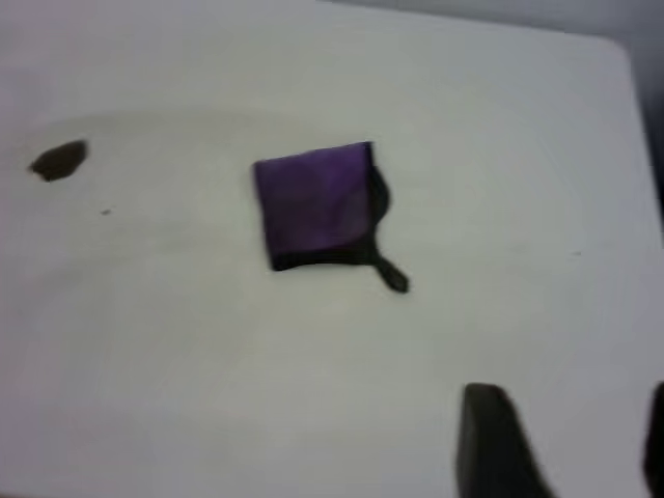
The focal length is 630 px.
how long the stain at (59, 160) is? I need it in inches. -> 2.0 inches
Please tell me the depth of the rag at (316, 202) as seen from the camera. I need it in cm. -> 57.5 centimeters
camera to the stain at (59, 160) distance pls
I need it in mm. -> 593 millimeters
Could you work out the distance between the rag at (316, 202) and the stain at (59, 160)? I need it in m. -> 0.244 meters
